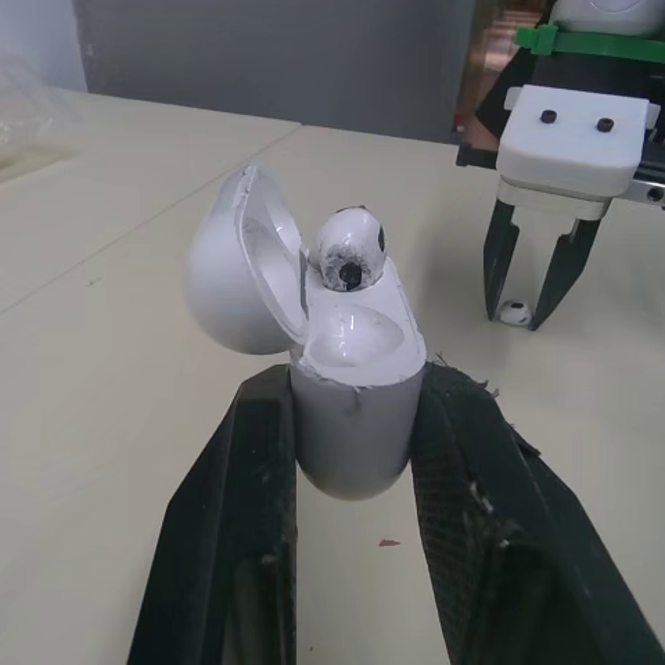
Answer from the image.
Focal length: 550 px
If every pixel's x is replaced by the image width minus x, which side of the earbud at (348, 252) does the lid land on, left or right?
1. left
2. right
2. right
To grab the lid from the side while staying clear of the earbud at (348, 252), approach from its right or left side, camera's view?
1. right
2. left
2. left
